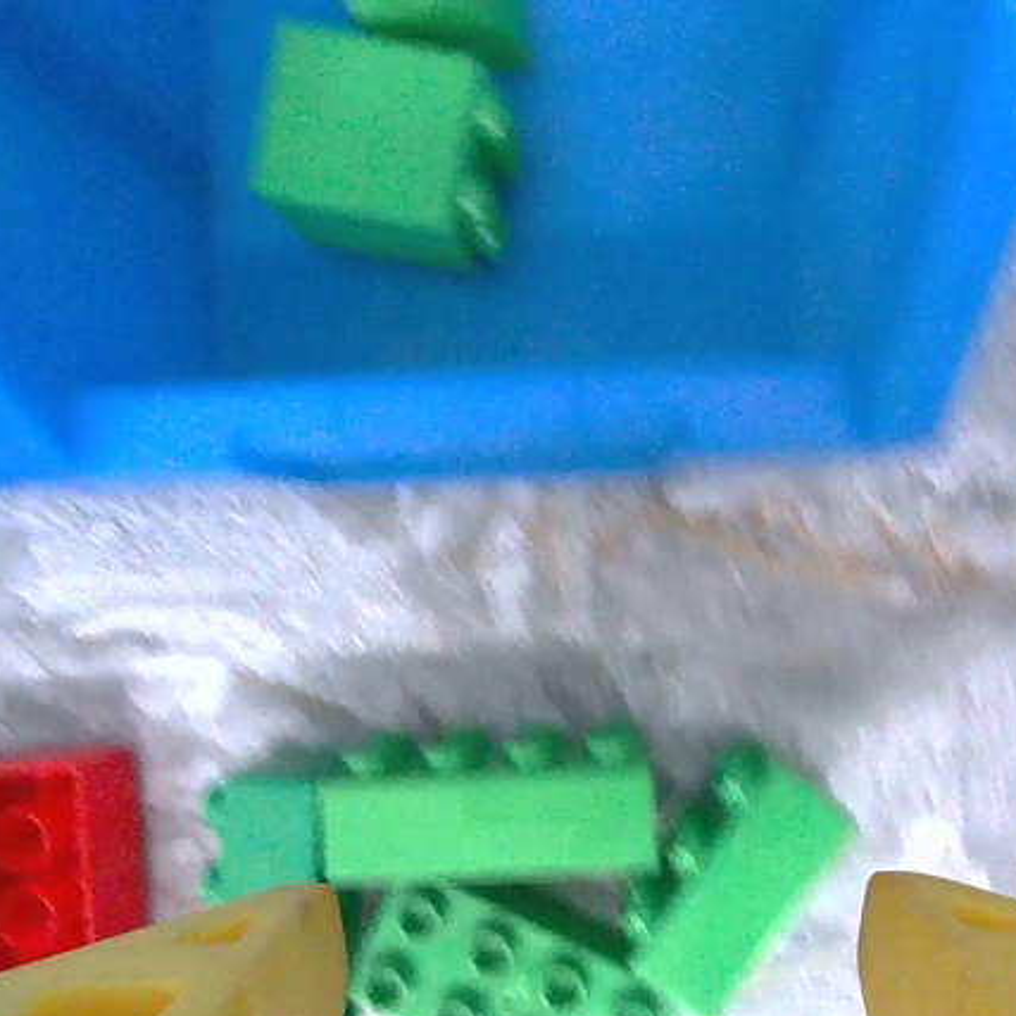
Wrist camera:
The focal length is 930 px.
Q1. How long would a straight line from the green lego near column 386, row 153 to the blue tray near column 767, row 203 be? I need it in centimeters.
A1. 8.0

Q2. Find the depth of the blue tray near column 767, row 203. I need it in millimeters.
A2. 197

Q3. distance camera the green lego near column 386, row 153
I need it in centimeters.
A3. 17.1

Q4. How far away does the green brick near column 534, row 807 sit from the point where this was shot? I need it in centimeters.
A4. 17.4

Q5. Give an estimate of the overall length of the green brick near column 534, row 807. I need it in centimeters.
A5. 6.3

